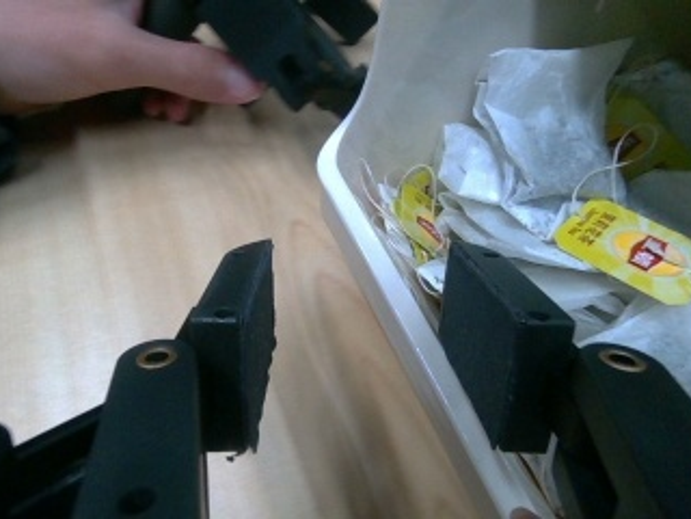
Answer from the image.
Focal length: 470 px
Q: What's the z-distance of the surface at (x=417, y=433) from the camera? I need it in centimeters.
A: 15.5 cm
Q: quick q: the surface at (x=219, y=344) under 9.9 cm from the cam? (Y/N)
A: Y
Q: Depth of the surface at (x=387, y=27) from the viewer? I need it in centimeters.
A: 14.3 cm
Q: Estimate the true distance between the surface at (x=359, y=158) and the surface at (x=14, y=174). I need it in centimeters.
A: 16.5 cm
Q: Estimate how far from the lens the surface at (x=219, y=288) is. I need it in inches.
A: 3.2 in
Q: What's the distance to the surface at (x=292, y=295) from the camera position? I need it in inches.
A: 7.1 in
